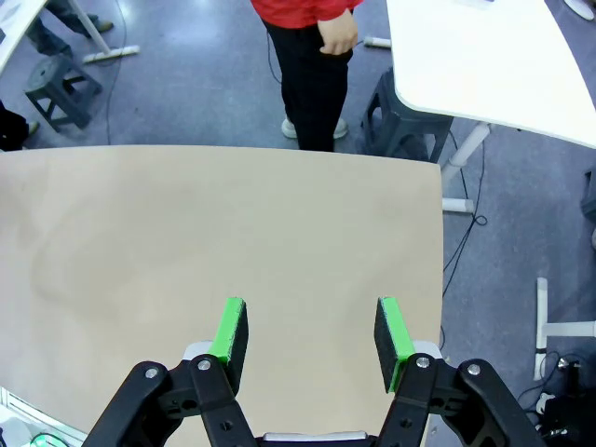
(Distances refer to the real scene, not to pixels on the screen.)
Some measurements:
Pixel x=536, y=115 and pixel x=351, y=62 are 1.3 m apart.
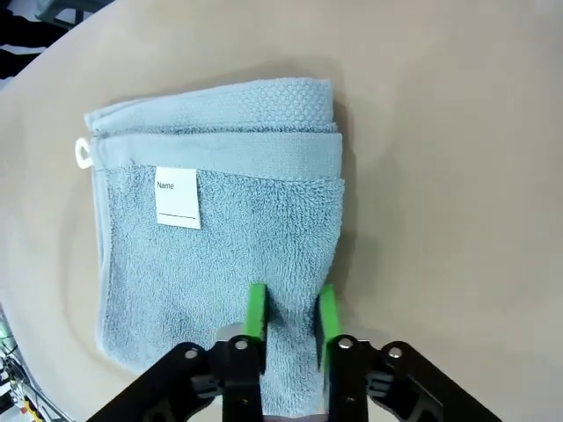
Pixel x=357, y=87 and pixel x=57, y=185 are 0.3 m apart.
